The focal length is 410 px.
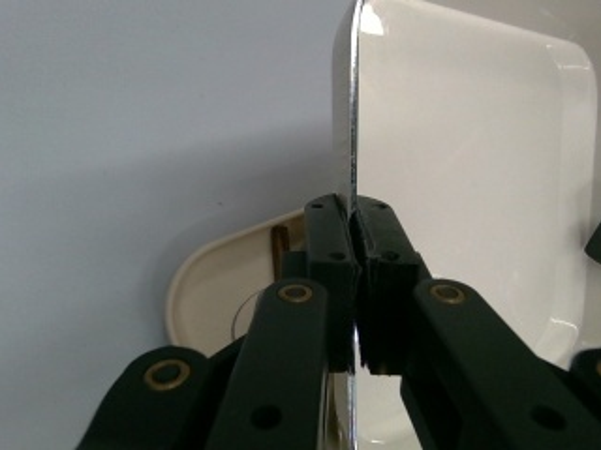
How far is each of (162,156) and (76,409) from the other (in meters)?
0.121

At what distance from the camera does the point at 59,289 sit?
17.6 centimetres

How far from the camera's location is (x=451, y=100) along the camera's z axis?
0.152 metres

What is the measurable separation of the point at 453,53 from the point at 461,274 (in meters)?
0.085

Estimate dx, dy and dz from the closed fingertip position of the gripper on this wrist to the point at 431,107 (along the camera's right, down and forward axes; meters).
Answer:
(0.037, -0.045, 0.037)

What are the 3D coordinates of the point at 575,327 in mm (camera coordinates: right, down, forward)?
(124, 46, 181)

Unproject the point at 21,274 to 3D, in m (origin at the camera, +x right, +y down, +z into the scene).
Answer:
(-0.116, 0.021, 0.169)

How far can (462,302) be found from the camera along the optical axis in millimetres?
70

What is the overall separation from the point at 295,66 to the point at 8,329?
0.617 ft

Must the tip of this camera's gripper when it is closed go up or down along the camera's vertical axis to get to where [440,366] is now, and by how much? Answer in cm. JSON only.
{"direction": "down", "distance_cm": 2.0}

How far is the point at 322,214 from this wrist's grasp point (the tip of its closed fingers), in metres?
0.014

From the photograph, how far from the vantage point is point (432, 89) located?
148mm

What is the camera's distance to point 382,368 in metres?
0.084

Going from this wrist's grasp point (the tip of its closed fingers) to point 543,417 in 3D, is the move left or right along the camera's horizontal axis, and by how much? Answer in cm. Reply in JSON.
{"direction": "right", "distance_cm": 1.9}

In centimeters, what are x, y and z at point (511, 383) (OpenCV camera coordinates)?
(2.8, 2.1, 5.3)

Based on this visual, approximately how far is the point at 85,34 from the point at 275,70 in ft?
0.304

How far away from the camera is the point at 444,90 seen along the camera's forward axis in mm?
150

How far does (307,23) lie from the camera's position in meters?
0.233

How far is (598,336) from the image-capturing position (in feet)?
0.576

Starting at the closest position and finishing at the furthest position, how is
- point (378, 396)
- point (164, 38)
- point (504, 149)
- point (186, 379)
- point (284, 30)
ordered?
point (186, 379) → point (378, 396) → point (504, 149) → point (164, 38) → point (284, 30)

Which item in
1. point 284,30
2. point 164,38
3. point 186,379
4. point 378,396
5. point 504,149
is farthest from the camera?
point 284,30

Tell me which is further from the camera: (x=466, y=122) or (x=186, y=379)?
(x=466, y=122)

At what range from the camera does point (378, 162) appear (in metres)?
0.141

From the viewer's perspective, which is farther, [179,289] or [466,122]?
[179,289]

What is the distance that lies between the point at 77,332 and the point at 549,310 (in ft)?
0.688

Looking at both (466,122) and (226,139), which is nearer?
(466,122)

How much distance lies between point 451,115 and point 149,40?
142 mm
